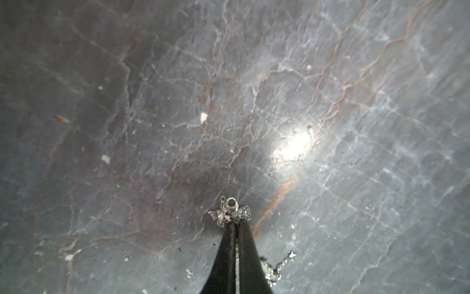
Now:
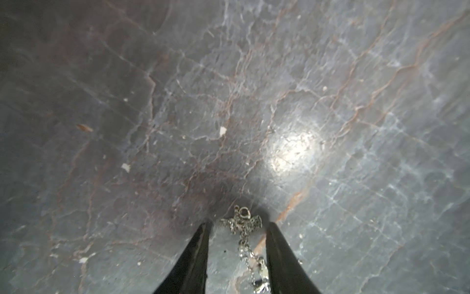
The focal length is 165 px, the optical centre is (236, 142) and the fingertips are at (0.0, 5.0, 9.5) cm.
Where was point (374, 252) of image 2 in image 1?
[371, 242]
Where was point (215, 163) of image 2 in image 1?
[197, 151]
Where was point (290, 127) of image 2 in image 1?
[274, 110]
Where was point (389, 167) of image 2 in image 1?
[382, 150]
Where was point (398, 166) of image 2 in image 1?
[392, 148]
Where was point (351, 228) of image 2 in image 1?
[346, 217]
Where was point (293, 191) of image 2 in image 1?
[282, 179]
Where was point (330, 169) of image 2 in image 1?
[320, 154]
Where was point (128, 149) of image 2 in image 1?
[106, 140]
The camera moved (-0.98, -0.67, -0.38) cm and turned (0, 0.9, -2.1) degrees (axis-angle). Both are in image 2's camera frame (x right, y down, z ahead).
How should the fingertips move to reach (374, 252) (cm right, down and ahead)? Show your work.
In image 1: (371, 242)
Lens distortion: small
With the camera's turn undone = (371, 242) rotated by (0, -0.9, 2.1) degrees = (363, 246)
Parallax in x = 363 − 374 = -11 px
Pixels from centre = 363 − 236 = 127 px
Depth = (focal length × move right − pixels from centre × move ahead) / parallax = (165 × (-0.98) − 127 × (-0.38)) / (-11) = (-161.7 − (-48.26)) / (-11) = -113.44 / (-11) = 10.3 cm
Right of the camera ≈ 8.6 cm
Down from the camera ≈ 6.5 cm
Offset = (right, down, depth) − fingertips = (8.6, 6.5, 10.3) − (0.0, 5.0, 9.5) = (8.6, 1.5, 0.8) cm
Between the fingers? no
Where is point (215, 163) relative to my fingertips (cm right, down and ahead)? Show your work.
In image 1: (197, 151)
Lens distortion: small
With the camera's turn undone = (197, 151) rotated by (0, -0.9, 2.1) degrees = (194, 150)
Parallax in x = 194 − 215 = -21 px
Pixels from centre = 194 − 236 = -42 px
Depth = (focal length × move right − pixels from centre × move ahead) / parallax = (165 × (-0.98) − (-42) × (-0.38)) / (-21) = (-161.7 − 15.96) / (-21) = -177.66 / (-21) = 8.5 cm
Right of the camera = (x − centre x) × depth / focal length = (215 − 236) × 8.5 / 165 = -1.1 cm
Down from the camera = (y − centre y) × depth / focal length = (163 − 142) × 8.5 / 165 = 1.1 cm
Offset = (right, down, depth) − fingertips = (-1.1, 1.1, 8.5) − (0.0, 5.0, 9.5) = (-1.1, -3.9, -1.0) cm
Between the fingers? no
